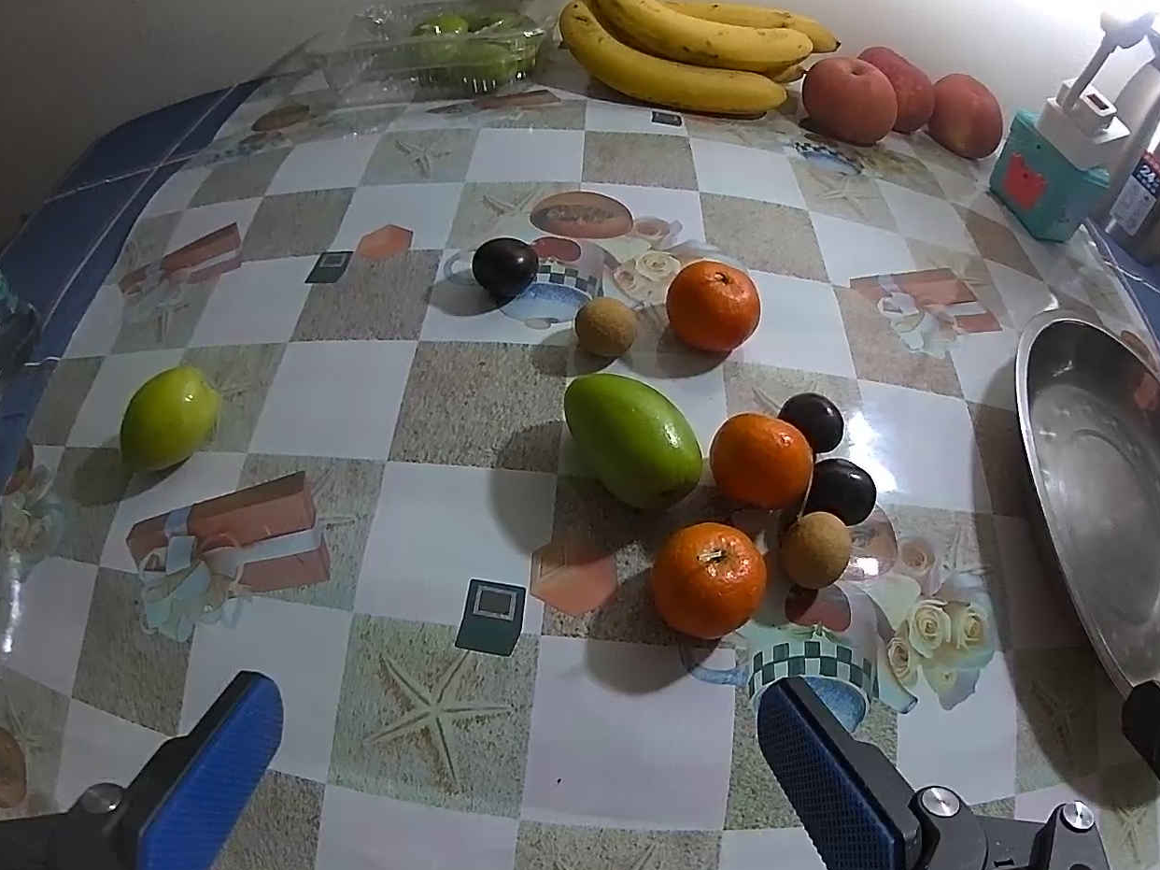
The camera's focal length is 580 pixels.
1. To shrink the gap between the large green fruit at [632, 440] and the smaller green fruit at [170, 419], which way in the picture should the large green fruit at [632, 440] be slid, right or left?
Left.
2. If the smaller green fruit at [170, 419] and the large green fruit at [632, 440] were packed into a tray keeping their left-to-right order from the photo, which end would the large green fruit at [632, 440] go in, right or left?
Right.
